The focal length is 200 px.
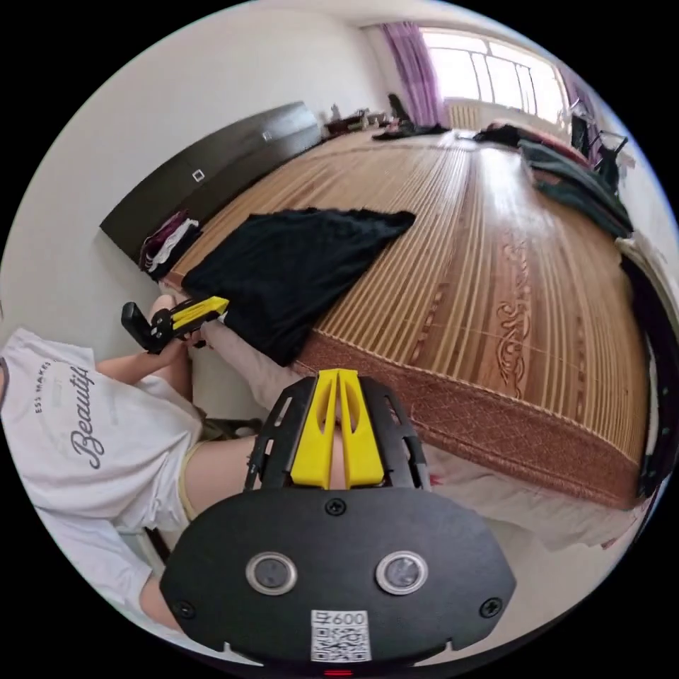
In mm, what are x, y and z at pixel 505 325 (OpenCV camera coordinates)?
(330, -46, 319)

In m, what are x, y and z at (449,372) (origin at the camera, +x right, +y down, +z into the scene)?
(0.197, 0.042, 0.331)

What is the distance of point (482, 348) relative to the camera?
321mm

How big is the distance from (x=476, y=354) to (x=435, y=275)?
23.5 centimetres

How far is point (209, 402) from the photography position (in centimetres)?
172.6

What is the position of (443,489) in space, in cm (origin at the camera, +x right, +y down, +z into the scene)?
(20.6, 28.0, 31.0)

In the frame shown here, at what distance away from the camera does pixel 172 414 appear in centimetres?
61.3

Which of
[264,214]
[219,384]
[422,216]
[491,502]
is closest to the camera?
[491,502]

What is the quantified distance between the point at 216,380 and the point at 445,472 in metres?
2.167

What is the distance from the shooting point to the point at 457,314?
377 mm

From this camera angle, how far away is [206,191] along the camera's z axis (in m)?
1.541

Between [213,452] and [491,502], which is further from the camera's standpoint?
[213,452]

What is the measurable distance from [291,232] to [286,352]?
56.9cm

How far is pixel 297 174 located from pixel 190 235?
1.051m

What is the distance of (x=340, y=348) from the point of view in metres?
0.456

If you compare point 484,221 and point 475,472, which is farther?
point 484,221

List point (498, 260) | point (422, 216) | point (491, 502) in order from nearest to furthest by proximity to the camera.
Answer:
point (491, 502) < point (498, 260) < point (422, 216)

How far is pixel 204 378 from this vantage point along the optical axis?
1.890 m

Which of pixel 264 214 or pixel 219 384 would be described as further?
pixel 219 384

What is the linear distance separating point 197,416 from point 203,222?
7.144ft

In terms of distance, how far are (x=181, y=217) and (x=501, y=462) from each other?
7.507 ft

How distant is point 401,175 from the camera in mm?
770

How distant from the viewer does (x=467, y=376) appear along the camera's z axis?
0.310m
